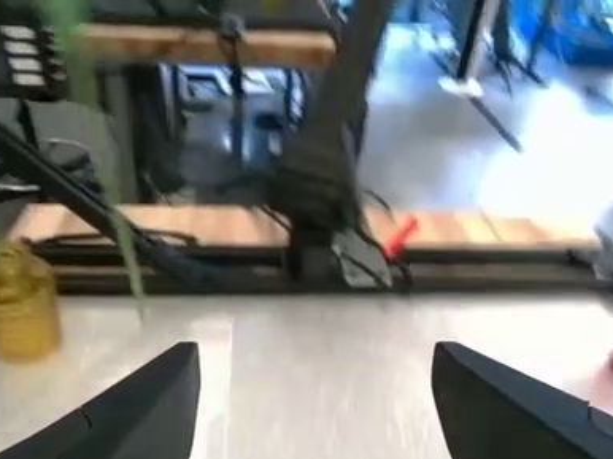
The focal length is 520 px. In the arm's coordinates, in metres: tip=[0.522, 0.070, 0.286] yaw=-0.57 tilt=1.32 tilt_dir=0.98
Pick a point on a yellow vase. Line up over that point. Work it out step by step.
Yellow vase: at (8, 285)
Going straight down, the gripper lands: below the picture
Gap right in the picture ≈ -0.229 m
Gap up in the picture ≈ 0.272 m
Picture right, in the arm's axes = (cos(yaw), sin(yaw)) = (cos(-0.57), sin(-0.57)) = (0.842, -0.540)
Picture up, in the arm's axes = (-sin(yaw), cos(yaw)) = (0.540, 0.842)
Move = gap right · picture right + gap up · picture up = -0.229 · (0.842, -0.540) + 0.272 · (0.540, 0.842) = (-0.046, 0.353) m
Goal = tip + move = (0.522, 0.070) + (-0.046, 0.353) = (0.476, 0.423) m
Distance to move = √((-0.046)² + 0.353²) = 0.356 m
Lined up to begin with (within 0.02 m)? 0.356 ≥ 0.02, so no
